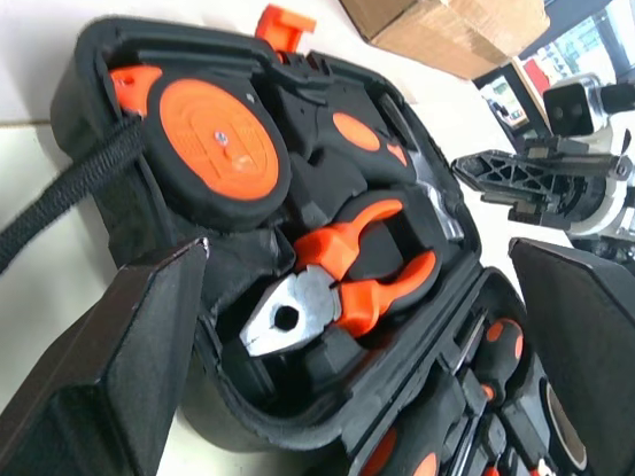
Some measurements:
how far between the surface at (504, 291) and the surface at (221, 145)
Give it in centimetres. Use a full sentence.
A straight line from the surface at (504, 291) to the surface at (221, 145) would be 22.6 centimeters long.
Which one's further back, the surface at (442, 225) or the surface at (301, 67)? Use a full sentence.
Between the surface at (301, 67) and the surface at (442, 225), the one that lies farther from the camera is the surface at (442, 225).
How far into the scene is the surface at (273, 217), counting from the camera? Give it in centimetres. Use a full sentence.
The surface at (273, 217) appears at a camera distance of 16.0 centimeters.
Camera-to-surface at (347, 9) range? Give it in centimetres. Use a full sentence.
From the lens, the surface at (347, 9) is about 42.3 centimeters away.
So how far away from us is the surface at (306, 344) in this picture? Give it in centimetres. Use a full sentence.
In this image, the depth of the surface at (306, 344) is roughly 14.9 centimeters.
